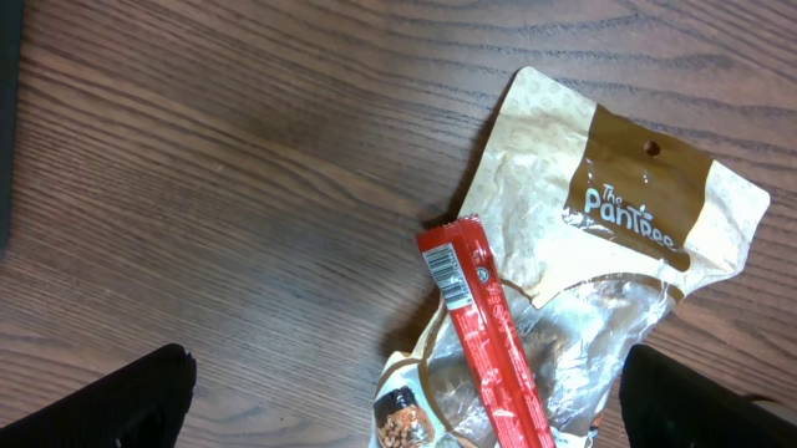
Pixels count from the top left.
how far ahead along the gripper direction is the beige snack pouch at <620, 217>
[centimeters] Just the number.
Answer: 10.3
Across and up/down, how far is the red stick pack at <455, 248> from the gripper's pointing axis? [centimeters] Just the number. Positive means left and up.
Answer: [-2.8, -2.7]
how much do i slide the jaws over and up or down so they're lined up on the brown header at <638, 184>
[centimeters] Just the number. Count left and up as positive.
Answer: [-11.5, 0.5]
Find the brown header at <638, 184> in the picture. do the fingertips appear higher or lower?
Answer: lower
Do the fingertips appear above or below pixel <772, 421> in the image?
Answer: above
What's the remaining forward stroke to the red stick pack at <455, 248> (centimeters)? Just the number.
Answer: 10.6
